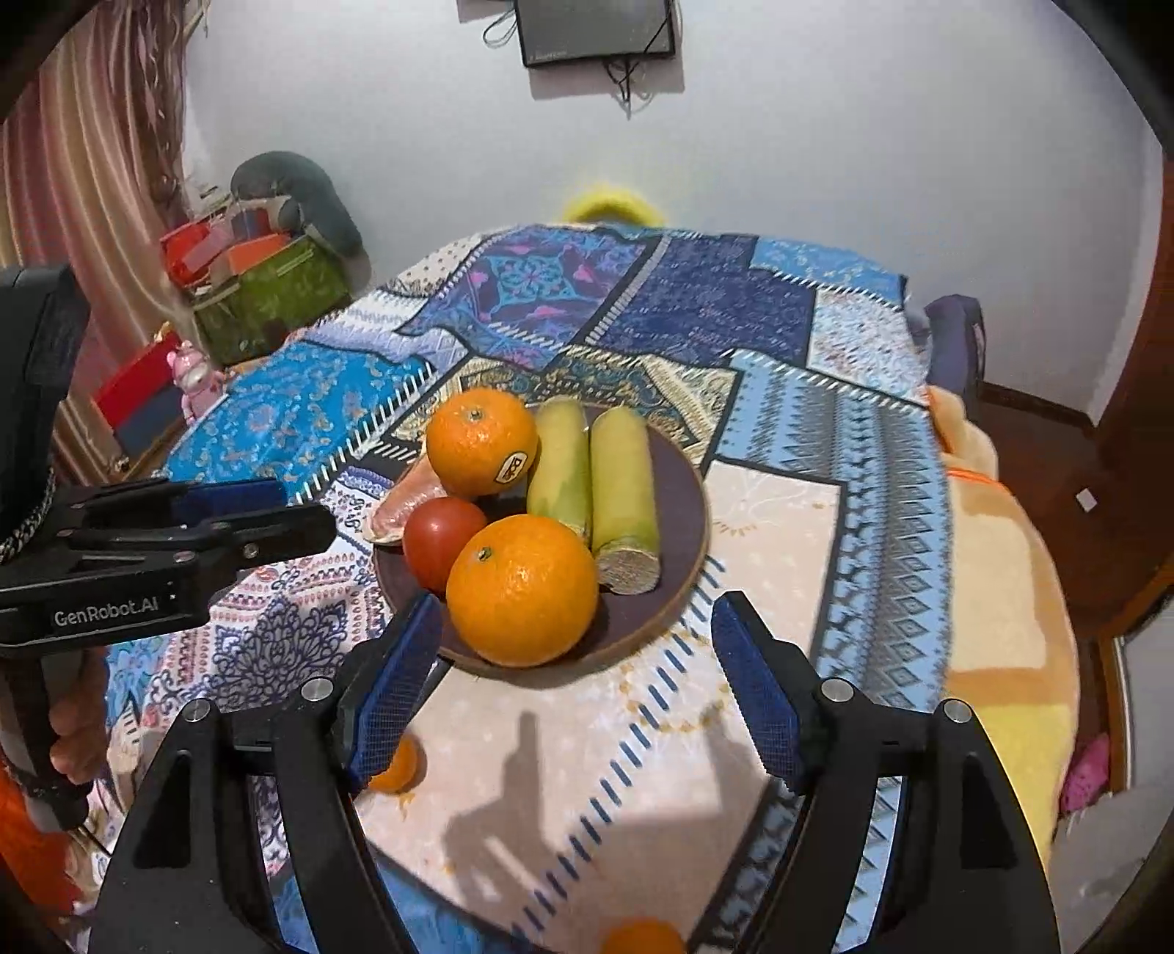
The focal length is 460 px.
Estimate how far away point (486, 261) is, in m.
0.476
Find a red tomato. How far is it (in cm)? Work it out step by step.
Pixel: (442, 525)
Edge pixels: (413, 575), (461, 499)
Span in pixels = √((461 - 413)² + (575 - 499)²) = 90 px
True span ≈ 4.6 cm
Depth = focal length × true span / span in pixels = 460 × 4.6 / 90 = 23.5 cm
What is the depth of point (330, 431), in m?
0.347
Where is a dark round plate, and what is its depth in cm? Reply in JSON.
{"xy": [625, 624], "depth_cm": 20.3}
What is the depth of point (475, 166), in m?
1.077
